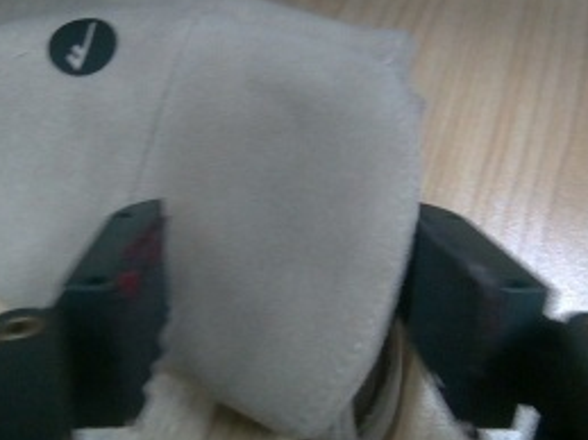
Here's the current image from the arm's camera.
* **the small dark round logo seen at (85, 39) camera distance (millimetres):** 100
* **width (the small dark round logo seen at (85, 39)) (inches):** 0.6
